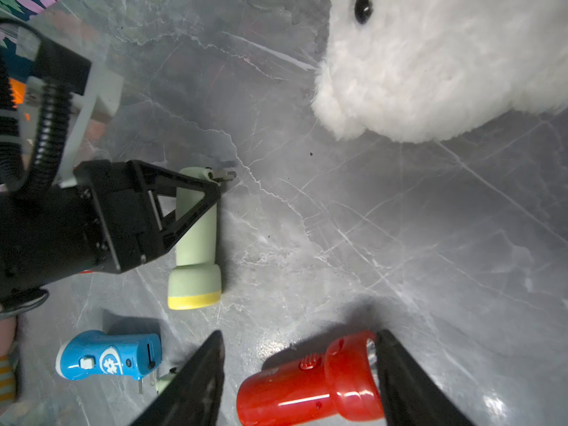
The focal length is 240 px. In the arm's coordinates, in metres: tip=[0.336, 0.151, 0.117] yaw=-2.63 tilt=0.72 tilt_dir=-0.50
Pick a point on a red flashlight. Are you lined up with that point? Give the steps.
Red flashlight: pixel (319, 386)
Going straight down, the gripper lands at: (351, 292)
Offset right in the image ≈ -0.015 m
Offset up in the image ≈ -0.052 m
Image right, in the arm's axes = (cos(yaw), sin(yaw)) = (cos(-2.63), sin(-2.63)) = (-0.872, -0.490)
Image up, in the arm's axes = (-sin(yaw), cos(yaw)) = (0.490, -0.872)
Move = offset right × image right + offset up × image up = -0.015 × (-0.872, -0.490) + (-0.052) × (0.490, -0.872) = (-0.012, 0.053) m
Target = tip + move = (0.336, 0.151) + (-0.012, 0.053) = (0.324, 0.204) m
Distance to move = √((-0.012)² + 0.053²) = 0.054 m
Lined up (within 0.02 m)? 0.054 ≥ 0.02, so no
